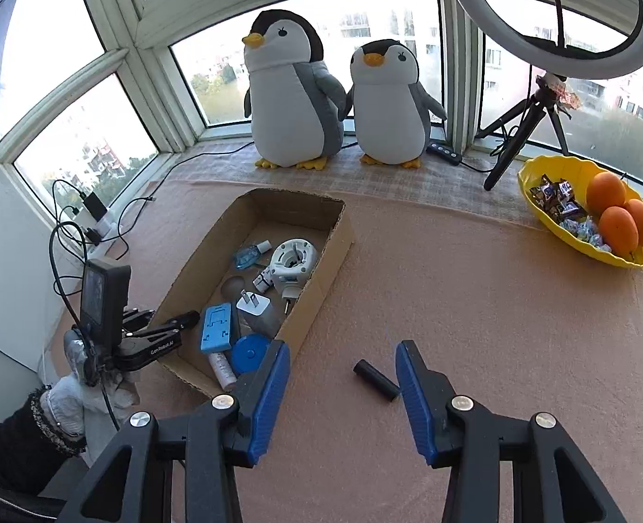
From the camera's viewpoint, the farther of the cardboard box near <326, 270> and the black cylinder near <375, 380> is the cardboard box.
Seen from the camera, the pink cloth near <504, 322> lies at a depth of 26.9 centimetres.
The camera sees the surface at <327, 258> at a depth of 30.9 centimetres.
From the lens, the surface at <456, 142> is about 43.5 centimetres away.
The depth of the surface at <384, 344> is 29.2 centimetres.
